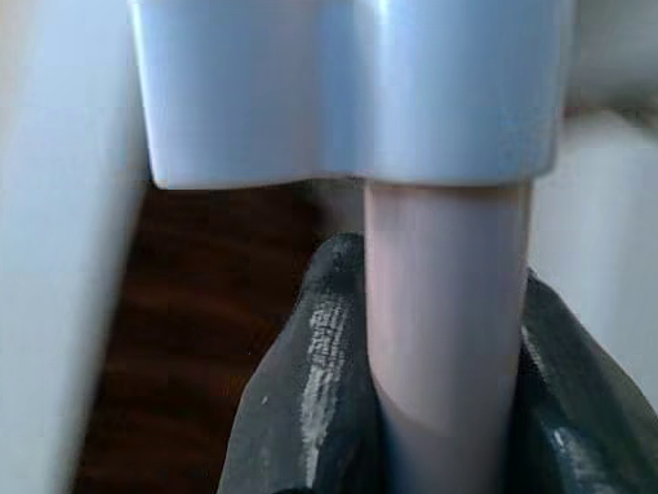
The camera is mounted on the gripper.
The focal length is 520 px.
Input: Quick one: depth of the spot at pixel (319,387) in inches? Return JSON.
Output: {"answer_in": 2.2}
Input: Quick one: depth of the spot at pixel (409,231) in inches? Return JSON.
Output: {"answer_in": 2.2}
Input: Quick one: depth of the spot at pixel (396,479) in inches? Return JSON.
Output: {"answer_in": 2.4}
Input: Quick one: depth of the long pale dustpan handle at (447,289) in inches? Return JSON.
Output: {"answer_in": 2.2}
Input: Quick one: depth of the spot at pixel (434,323) in inches? Return JSON.
Output: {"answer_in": 2.2}
Input: Quick one: depth of the spot at pixel (404,489) in inches? Return JSON.
Output: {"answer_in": 2.4}
Input: the depth at the spot at pixel (369,366) in inches? Return JSON.
Output: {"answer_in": 2.4}
